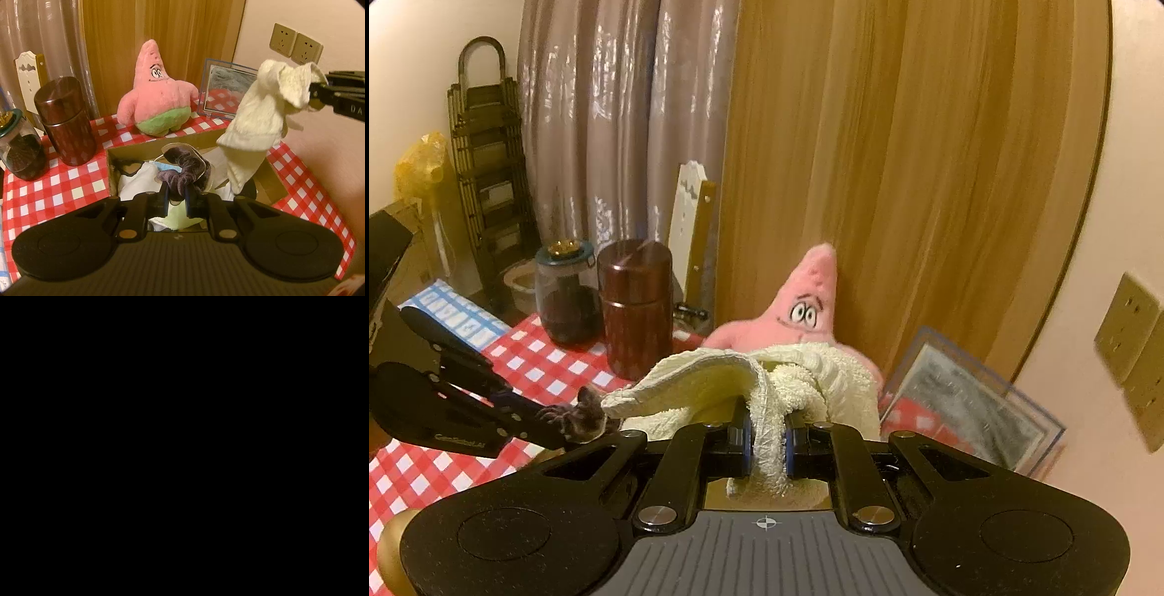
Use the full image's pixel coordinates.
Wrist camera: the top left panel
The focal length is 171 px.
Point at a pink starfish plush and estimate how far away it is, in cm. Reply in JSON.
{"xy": [157, 95], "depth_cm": 37.7}
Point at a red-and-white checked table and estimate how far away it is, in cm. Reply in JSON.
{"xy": [57, 188], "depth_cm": 31.9}
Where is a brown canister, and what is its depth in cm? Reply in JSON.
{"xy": [65, 120], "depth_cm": 28.1}
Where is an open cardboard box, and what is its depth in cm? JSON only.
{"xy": [271, 180], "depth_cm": 33.8}
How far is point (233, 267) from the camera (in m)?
0.04
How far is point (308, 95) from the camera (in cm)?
11.3
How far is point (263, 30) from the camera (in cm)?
40.8
